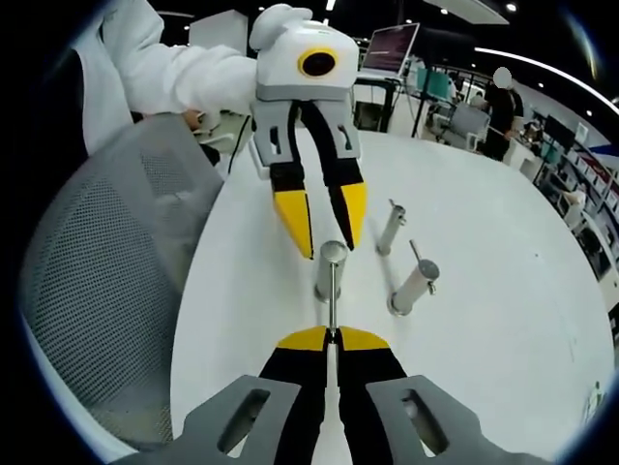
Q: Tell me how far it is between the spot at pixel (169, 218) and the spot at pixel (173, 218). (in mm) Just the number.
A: 7
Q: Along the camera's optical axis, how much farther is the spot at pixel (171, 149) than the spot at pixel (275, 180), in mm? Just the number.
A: 82
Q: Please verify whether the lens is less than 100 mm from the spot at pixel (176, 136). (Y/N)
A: N.
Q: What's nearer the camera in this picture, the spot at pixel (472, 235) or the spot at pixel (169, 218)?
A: spot at pixel (169, 218)
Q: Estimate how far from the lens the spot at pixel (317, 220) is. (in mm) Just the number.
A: 260
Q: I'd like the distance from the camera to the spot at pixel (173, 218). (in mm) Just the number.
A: 217
